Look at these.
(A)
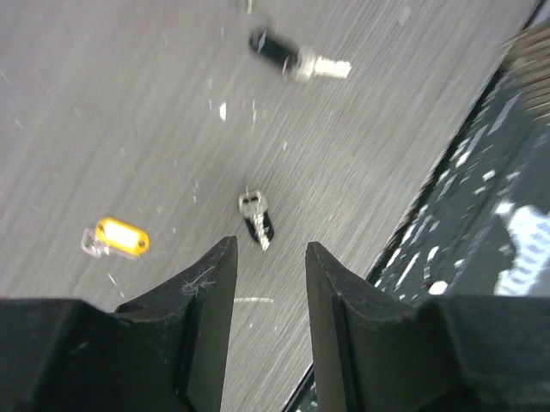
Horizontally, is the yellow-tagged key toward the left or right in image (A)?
left
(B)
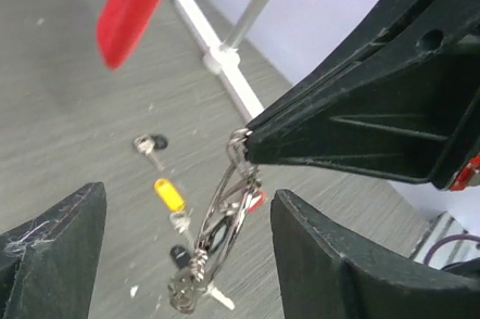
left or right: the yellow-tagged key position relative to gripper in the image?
left
